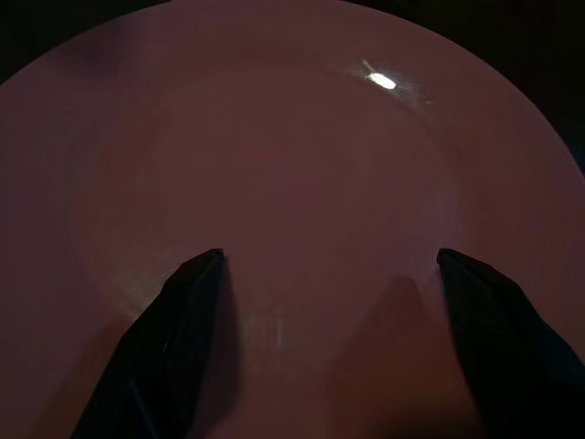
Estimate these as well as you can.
**Question:** What's the spatial distance between pixel (387, 314) and the plate located at (293, 165) in m?
**Answer:** 0.057

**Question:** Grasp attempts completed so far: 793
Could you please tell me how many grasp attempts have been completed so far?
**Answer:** So far, 793 grasp attempts have been completed.

**Question:** Less than 0.1 m from the camera: is that where the plate located at (293, 165) is? True or false?
**Answer:** False

**Question:** Estimate depth: pixel (121, 164). Measure in m.
**Answer:** 0.120

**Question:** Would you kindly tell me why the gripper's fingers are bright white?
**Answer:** The gripper's fingers aren't bright white; they look black.

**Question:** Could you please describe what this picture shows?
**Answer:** A dimly lit, reddish-pink plate with a bright glint near its rim fills most of the view, with two dark gripper fingers reaching in from the bottom.

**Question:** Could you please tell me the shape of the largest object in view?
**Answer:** Round, like a disc

